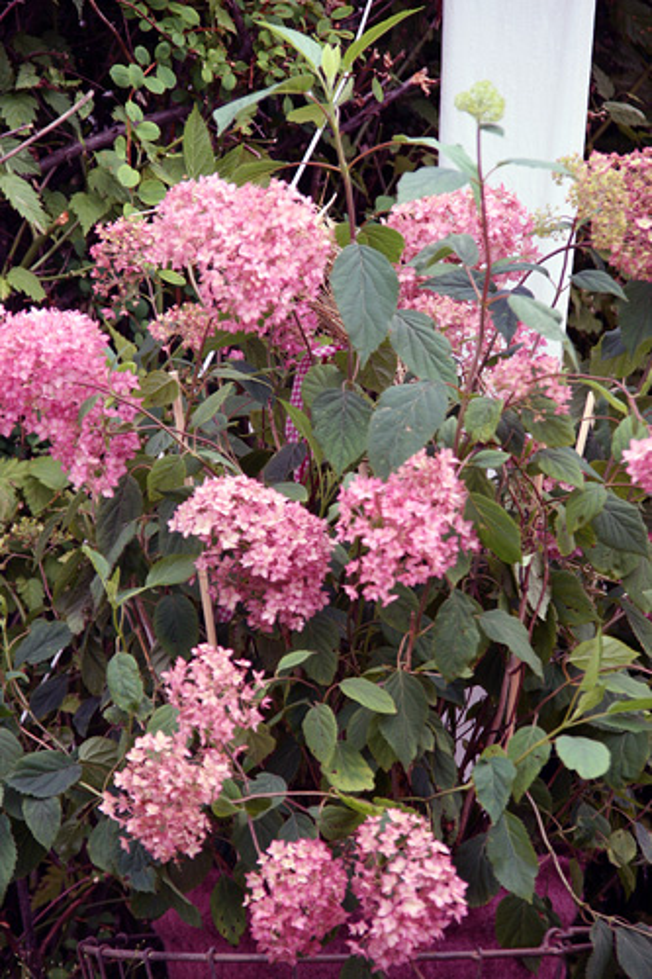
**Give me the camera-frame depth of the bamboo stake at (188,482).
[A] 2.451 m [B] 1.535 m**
B

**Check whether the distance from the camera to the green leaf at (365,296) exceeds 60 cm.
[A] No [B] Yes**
B

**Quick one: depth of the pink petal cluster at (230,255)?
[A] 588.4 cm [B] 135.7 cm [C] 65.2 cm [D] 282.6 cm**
B

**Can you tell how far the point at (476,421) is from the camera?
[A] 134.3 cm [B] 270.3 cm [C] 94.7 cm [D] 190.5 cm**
A

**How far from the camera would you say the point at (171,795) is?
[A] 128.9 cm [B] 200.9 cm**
A

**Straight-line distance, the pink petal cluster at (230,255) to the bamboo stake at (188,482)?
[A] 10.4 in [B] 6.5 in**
A

